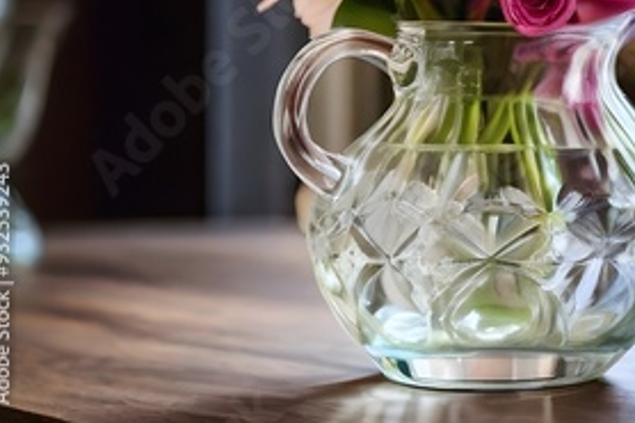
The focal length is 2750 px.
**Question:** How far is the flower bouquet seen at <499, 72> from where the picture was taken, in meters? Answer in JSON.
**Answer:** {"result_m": 1.3}

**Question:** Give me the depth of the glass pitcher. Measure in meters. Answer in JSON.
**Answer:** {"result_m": 1.2}

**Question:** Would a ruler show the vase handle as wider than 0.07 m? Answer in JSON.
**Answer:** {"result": false}

